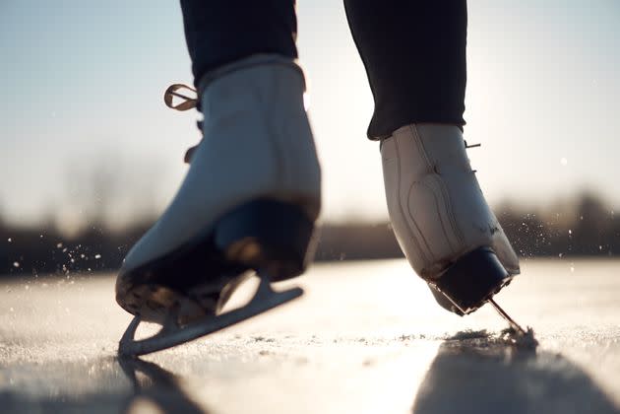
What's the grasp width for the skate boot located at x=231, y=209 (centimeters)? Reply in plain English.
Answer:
The real width of the skate boot located at x=231, y=209 is roughly 11.8cm.
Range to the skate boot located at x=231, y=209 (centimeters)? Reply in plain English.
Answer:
The camera is separated from the skate boot located at x=231, y=209 by 86.1cm.
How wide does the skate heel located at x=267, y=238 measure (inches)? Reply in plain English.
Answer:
The physical width of the skate heel located at x=267, y=238 comes out to 2.2in.
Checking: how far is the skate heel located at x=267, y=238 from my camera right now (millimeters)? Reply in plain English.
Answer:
In camera coordinates, the skate heel located at x=267, y=238 has a depth of 833mm.
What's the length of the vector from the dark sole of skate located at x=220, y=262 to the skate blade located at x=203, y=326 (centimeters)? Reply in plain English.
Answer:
The Euclidean distance from the dark sole of skate located at x=220, y=262 to the skate blade located at x=203, y=326 measures 6.8cm.
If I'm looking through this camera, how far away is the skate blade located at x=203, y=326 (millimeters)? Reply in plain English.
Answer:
The skate blade located at x=203, y=326 appears at a camera distance of 916mm.
